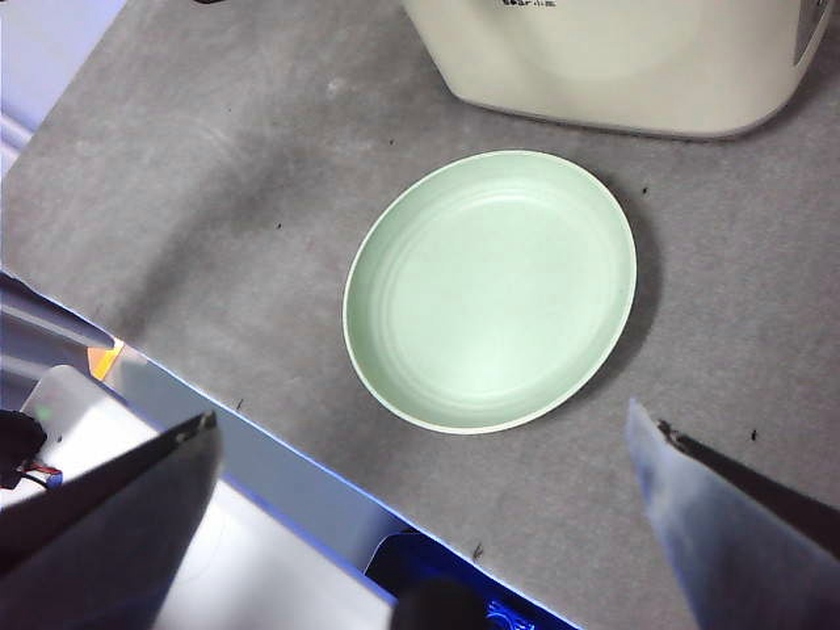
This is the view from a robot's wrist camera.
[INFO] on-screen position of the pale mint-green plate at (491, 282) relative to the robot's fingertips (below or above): above
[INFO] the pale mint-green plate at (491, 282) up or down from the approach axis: down
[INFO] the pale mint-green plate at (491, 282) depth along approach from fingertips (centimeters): 27
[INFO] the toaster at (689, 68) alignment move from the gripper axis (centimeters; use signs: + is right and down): (14, -8)
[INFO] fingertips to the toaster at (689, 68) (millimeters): 280
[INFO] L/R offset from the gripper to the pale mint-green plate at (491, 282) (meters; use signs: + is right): 0.04
